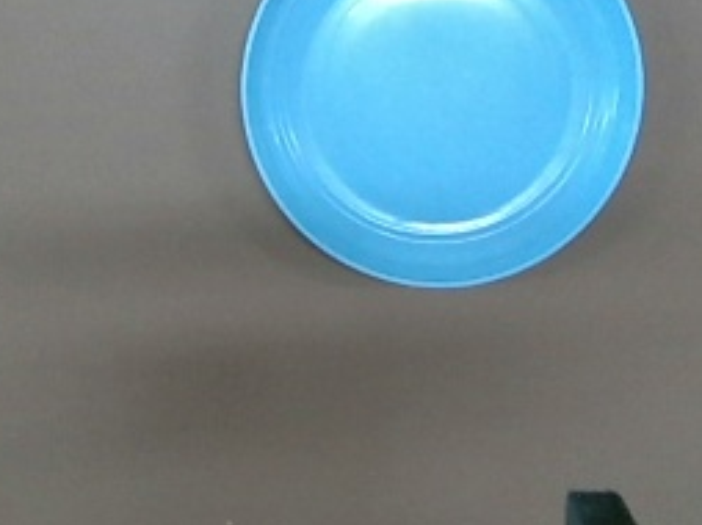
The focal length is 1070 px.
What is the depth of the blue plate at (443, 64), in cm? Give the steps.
Actual size ≈ 19.8 cm
Edge pixels: (241, 88), (642, 88)
Size in pixels = 642 - 241 = 401 px
Distance = focal length * actual size / size in pixels = 1070 * 19.8 / 401 = 52.8 cm
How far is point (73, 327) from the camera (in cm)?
56.1
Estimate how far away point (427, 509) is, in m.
0.573
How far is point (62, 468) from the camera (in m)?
0.568
